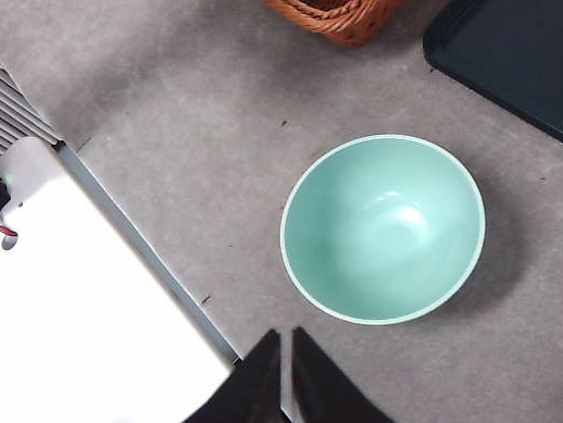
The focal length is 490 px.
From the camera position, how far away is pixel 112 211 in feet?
1.443

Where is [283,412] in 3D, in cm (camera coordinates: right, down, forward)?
(0.1, 13.3, 32.0)

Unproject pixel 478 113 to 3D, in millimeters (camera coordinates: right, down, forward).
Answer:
(140, -70, 352)

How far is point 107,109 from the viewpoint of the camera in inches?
19.36

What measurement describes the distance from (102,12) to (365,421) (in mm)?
581

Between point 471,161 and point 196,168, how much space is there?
22.1cm

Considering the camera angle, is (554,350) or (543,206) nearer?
(554,350)

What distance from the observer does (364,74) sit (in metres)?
0.400

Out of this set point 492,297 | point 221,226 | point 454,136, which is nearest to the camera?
point 492,297

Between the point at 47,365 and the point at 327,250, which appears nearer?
the point at 327,250

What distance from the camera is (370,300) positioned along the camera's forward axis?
314 mm

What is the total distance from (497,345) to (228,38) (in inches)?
13.85

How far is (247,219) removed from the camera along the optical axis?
0.386 metres

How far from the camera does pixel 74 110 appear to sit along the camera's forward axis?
0.508 metres

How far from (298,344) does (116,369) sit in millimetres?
307

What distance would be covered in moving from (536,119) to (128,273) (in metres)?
0.325

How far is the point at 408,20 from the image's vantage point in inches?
15.95

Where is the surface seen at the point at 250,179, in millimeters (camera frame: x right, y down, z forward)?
(-25, -26, 400)

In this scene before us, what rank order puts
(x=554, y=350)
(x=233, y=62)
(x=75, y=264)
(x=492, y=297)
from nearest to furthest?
(x=554, y=350)
(x=492, y=297)
(x=75, y=264)
(x=233, y=62)

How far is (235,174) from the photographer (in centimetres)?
40.7

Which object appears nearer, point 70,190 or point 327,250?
point 327,250

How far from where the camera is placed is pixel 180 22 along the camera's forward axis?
50.3cm

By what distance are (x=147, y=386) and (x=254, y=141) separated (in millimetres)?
209
